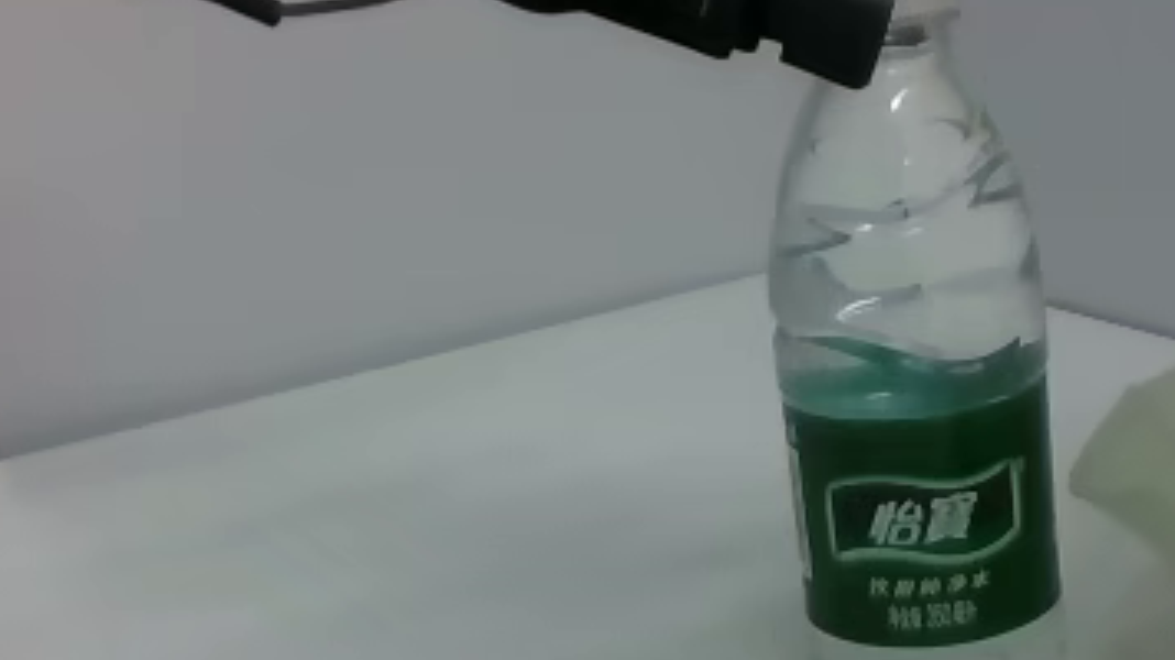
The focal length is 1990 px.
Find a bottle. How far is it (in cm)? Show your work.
Location: (925, 457)
Edges: (772, 343), (1045, 317)
Size in pixels = √((1045 − 772)² + (343 − 317)²) = 274 px
True size ≈ 5.8 cm
Depth = focal length × true size / size in pixels = 1990 × 5.8 / 274 = 42.1 cm
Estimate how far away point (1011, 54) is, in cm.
79.0
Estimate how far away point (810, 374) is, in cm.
42.3
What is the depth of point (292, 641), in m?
0.59
